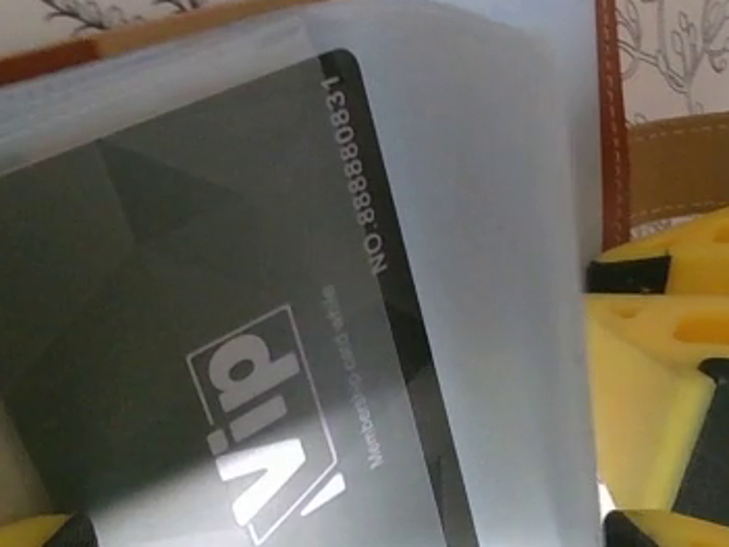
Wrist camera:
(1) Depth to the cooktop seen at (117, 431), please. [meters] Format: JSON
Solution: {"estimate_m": null}
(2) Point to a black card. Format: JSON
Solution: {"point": [179, 315]}
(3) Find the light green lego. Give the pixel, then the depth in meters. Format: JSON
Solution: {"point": null, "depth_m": null}
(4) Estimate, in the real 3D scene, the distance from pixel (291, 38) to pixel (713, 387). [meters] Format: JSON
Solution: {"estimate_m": 0.073}
